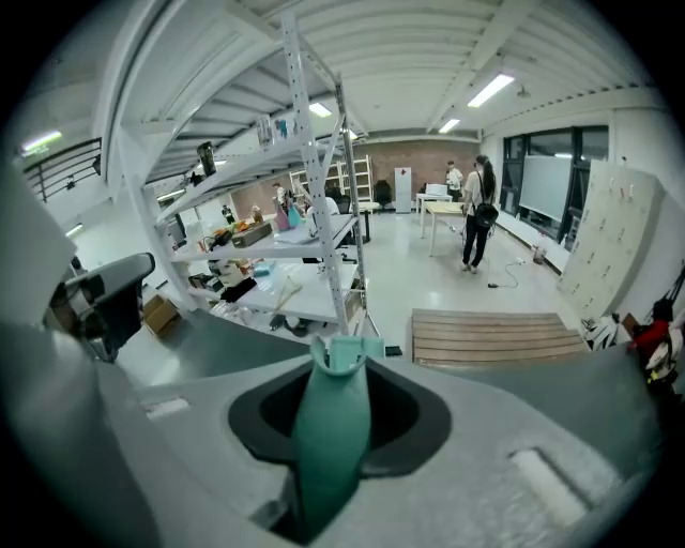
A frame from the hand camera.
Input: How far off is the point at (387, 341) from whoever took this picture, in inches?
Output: Estimated at 53.8 inches.
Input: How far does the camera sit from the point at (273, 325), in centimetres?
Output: Somewhere near 142.4 centimetres.
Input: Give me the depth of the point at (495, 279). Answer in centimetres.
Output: Depth: 176.5 centimetres.
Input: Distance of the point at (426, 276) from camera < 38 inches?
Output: No
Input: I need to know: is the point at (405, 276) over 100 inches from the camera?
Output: No
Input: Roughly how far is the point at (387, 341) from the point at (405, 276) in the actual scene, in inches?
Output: Around 42.6 inches, point to point.
